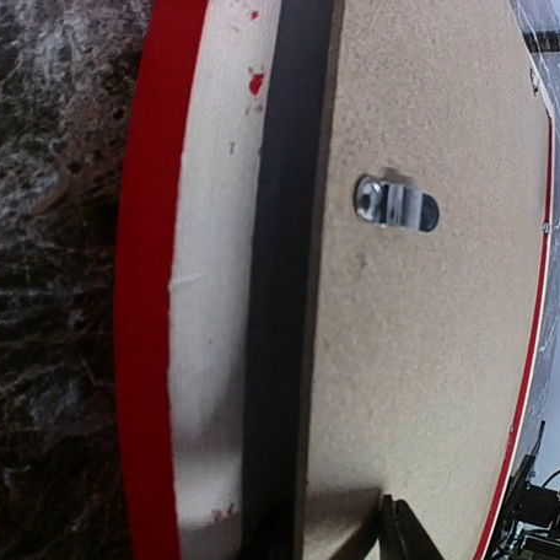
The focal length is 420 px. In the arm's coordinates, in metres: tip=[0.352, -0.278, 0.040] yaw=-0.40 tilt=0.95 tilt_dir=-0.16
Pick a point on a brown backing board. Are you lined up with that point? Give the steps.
Brown backing board: at (421, 318)
Where the gripper would land if lowered vertically: (338, 518)
Offset right in the picture ≈ 0.042 m
Offset up in the picture ≈ 0.040 m
Picture right, in the arm's axes = (cos(yaw), sin(yaw)) = (cos(-0.40), sin(-0.40)) = (0.921, -0.389)
Picture up, in the arm's axes = (-sin(yaw), cos(yaw)) = (0.389, 0.921)
Move = offset right · picture right + offset up · picture up = 0.042 · (0.921, -0.389) + 0.040 · (0.389, 0.921) = (0.054, 0.021) m
Goal = tip + move = (0.352, -0.278) + (0.054, 0.021) = (0.406, -0.257) m
Length of the move = √(0.054² + 0.021²) = 0.058 m
Lined up (within 0.02 m)? 0.058 ≥ 0.02, so no
